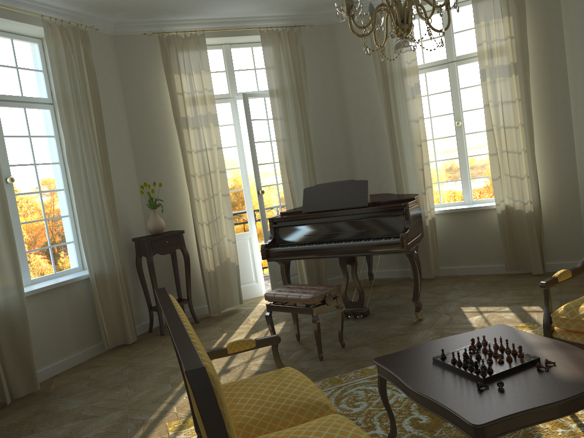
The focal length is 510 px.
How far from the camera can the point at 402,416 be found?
309 cm

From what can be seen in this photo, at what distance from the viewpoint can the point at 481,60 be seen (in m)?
5.86

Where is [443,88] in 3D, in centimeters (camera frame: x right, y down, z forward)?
(197, -169, 656)

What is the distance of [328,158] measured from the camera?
6.83 meters

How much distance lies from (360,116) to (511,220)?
7.62ft

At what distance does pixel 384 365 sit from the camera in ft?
8.78

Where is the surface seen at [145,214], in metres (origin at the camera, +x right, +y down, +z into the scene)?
(-1.77, -0.06, 6.12)

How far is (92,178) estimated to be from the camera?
525cm

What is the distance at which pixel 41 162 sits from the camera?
5310 mm

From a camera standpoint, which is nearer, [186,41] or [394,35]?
[394,35]

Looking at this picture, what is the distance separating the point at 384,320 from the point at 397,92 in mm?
2937

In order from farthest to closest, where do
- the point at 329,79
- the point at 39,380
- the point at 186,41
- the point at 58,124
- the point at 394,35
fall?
1. the point at 329,79
2. the point at 186,41
3. the point at 58,124
4. the point at 39,380
5. the point at 394,35

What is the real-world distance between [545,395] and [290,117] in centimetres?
493

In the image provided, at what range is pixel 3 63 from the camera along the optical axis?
5.03 m

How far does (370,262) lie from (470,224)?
1.32 metres

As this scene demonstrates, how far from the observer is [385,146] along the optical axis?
263 inches

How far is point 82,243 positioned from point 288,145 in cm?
274

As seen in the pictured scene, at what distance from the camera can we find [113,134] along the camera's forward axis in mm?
5809

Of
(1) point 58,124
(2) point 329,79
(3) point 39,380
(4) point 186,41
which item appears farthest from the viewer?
(2) point 329,79

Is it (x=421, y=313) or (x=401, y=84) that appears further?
(x=401, y=84)

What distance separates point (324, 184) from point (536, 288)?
8.31ft

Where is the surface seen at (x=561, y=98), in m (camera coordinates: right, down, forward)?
(3.04, -1.36, 5.71)
